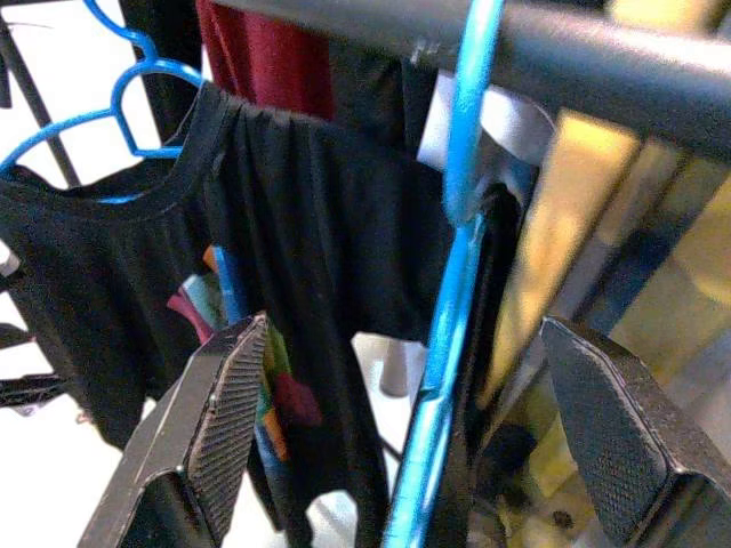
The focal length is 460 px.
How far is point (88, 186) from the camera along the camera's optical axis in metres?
0.33

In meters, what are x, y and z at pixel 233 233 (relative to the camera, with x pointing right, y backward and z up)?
(-0.088, -0.308, 0.020)

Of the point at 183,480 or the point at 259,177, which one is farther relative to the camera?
the point at 259,177

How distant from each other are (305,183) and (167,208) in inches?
3.94

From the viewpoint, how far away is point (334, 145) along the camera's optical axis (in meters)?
0.27

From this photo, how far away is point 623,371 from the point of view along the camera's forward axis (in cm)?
8.4

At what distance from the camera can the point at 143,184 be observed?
32.9cm

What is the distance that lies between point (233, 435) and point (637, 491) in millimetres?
69

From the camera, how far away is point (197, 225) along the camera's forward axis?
319mm

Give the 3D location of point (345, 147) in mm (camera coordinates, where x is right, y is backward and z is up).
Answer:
(-11, -272, 68)

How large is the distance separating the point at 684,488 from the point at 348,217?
0.797ft

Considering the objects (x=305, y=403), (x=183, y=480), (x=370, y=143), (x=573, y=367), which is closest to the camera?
(x=183, y=480)

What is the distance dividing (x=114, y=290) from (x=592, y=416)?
38.8 cm

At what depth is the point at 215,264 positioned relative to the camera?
0.33m

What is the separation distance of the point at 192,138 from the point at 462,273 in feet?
0.65

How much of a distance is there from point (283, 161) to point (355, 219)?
5.7 centimetres

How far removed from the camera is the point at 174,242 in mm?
328

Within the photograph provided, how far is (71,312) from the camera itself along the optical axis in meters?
0.38

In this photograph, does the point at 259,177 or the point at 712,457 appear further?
the point at 259,177

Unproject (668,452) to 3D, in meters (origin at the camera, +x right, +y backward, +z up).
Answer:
(0.046, -0.069, -0.029)

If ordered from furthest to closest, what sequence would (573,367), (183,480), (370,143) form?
1. (370,143)
2. (573,367)
3. (183,480)

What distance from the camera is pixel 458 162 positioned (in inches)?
4.15

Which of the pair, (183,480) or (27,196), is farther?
(27,196)
